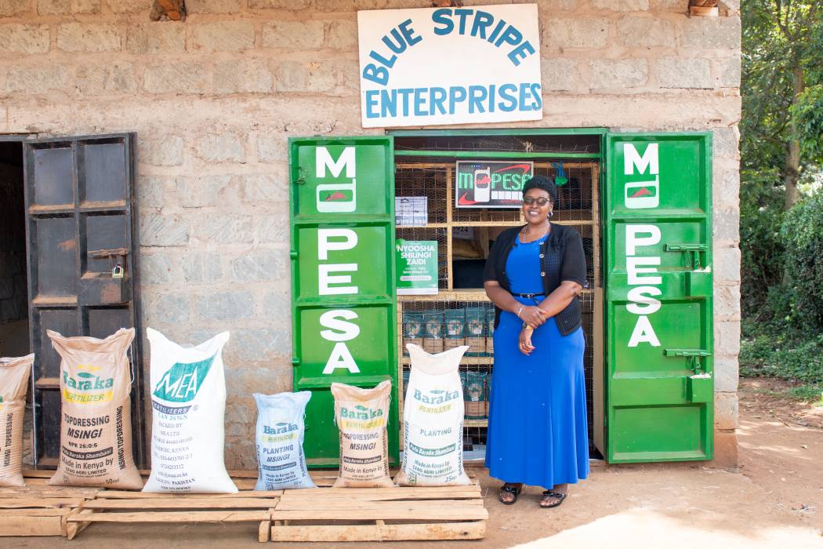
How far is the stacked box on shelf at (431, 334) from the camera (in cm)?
464.1
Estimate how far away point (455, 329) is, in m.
4.660
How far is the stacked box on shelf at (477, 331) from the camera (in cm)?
468.4
